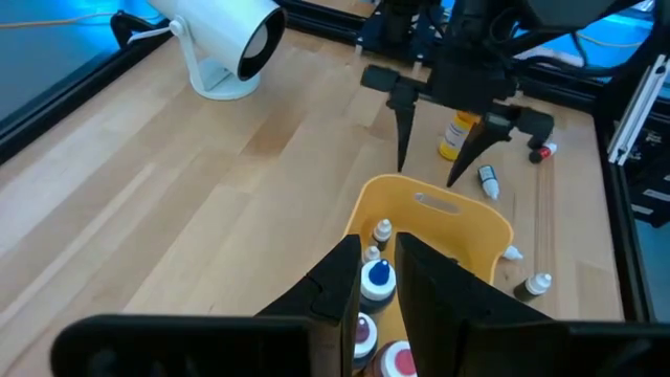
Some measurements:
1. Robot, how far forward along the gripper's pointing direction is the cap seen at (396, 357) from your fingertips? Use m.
0.072 meters
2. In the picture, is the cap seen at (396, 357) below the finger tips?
yes
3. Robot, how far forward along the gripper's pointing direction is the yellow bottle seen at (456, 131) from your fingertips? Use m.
0.332 meters
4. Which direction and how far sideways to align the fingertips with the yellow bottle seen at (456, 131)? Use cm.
right 13.9 centimeters
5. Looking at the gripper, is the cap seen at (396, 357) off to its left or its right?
right
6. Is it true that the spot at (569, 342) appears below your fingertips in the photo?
yes
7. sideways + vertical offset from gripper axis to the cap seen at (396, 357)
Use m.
right 0.027 meters, then down 0.120 meters
